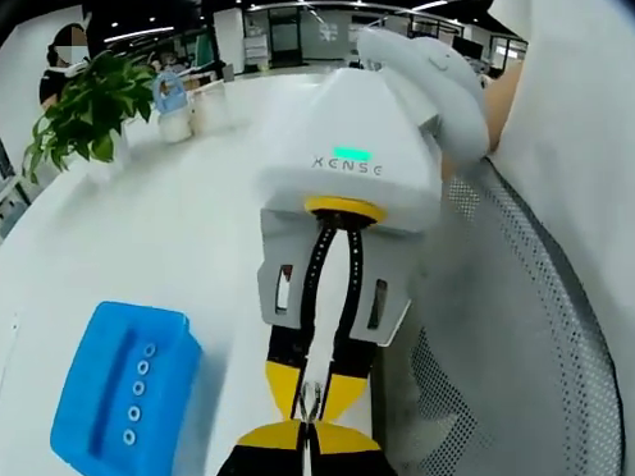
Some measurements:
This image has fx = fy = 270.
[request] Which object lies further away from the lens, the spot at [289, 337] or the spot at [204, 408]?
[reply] the spot at [204, 408]
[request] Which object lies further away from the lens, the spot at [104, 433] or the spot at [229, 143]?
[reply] the spot at [229, 143]
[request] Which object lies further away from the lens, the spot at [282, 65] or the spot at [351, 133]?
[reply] the spot at [282, 65]
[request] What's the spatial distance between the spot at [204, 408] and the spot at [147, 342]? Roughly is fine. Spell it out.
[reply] ten centimetres
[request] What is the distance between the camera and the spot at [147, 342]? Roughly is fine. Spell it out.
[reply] twenty-three centimetres
